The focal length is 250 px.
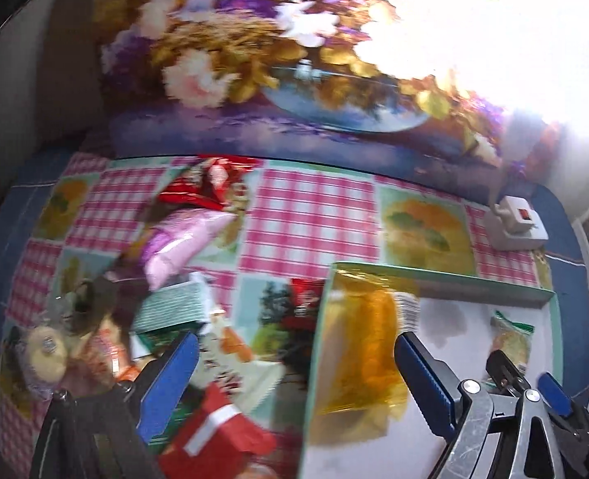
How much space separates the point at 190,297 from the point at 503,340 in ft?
0.895

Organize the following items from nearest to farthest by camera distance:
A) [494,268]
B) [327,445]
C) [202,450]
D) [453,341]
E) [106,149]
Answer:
[202,450], [327,445], [453,341], [494,268], [106,149]

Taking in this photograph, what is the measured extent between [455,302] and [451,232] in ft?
0.266

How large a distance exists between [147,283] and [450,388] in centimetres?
17.3

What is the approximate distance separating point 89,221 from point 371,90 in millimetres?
351

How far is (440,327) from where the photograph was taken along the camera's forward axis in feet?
0.611

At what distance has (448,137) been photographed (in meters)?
0.220

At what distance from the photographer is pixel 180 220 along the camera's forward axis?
183 mm

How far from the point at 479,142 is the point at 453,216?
3.79 inches

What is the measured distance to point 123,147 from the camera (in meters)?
0.277

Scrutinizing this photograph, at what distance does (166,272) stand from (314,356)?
0.391 ft

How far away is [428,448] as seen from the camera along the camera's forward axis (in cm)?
13.1

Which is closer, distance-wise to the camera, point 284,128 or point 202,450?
point 202,450

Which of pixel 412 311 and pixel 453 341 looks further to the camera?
pixel 453 341

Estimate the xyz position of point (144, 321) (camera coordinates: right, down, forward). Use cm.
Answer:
(-10.8, 5.6, 15.0)

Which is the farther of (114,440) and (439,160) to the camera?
(439,160)

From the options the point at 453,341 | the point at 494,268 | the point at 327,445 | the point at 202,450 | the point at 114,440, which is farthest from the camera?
the point at 494,268

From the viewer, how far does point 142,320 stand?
0.151 metres

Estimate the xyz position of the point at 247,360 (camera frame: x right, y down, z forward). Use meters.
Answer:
(-0.033, 0.083, 0.158)

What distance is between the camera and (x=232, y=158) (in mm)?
251

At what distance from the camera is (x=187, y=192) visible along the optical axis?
0.705ft

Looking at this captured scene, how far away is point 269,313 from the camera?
0.637ft

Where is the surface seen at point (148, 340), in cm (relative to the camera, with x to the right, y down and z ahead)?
(-10.5, 7.0, 14.8)
